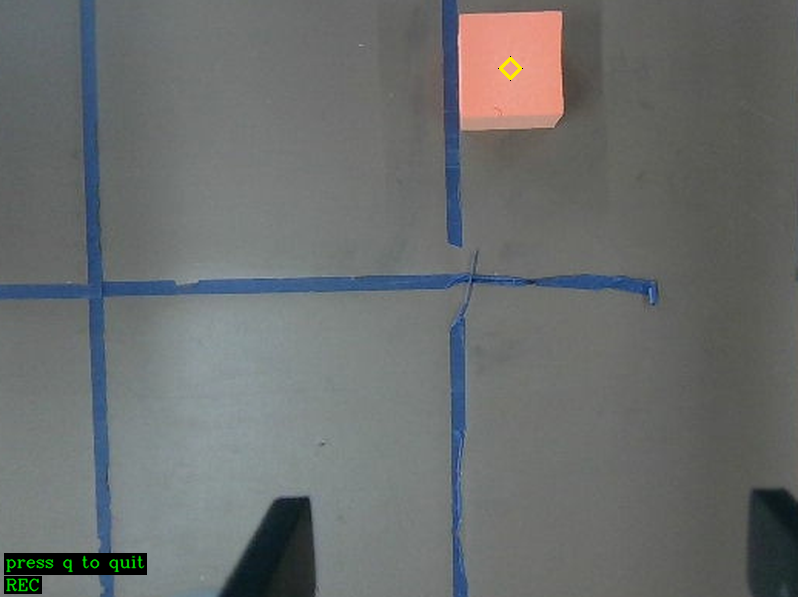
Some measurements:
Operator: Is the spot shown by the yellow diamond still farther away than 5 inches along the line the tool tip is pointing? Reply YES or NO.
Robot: YES
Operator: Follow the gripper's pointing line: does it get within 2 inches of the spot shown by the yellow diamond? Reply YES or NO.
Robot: NO
